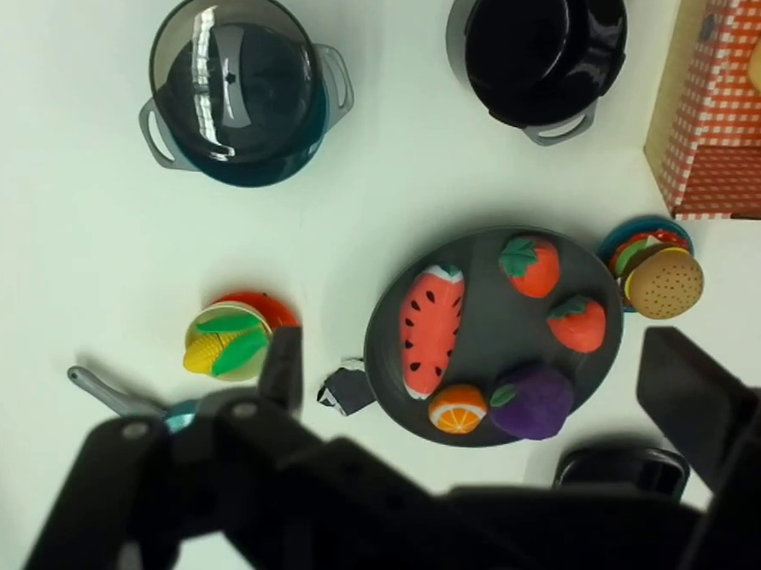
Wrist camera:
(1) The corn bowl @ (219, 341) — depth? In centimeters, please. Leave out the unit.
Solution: 55.3
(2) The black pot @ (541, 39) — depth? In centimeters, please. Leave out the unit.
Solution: 49.9
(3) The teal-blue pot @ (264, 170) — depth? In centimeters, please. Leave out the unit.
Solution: 44.3
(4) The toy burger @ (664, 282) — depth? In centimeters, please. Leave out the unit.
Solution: 54.7
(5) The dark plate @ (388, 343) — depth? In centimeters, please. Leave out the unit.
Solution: 60.5
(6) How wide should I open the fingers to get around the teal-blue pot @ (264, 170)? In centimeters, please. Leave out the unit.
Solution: 12.9
